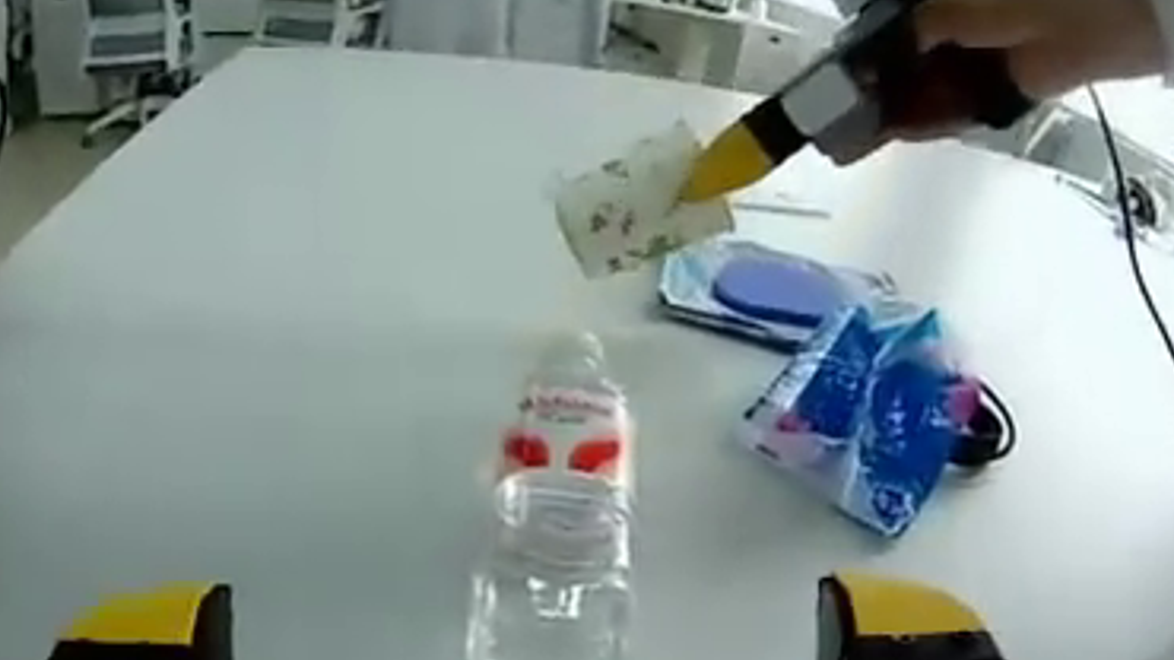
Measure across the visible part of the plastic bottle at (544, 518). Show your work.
True size ≈ 4.7 cm
Opposite edges: (495, 515), (631, 525)
Size in pixels = √((631 - 495)² + (525 - 515)²) = 136 px
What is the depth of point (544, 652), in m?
0.21
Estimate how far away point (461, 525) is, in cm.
26.5
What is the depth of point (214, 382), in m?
0.32
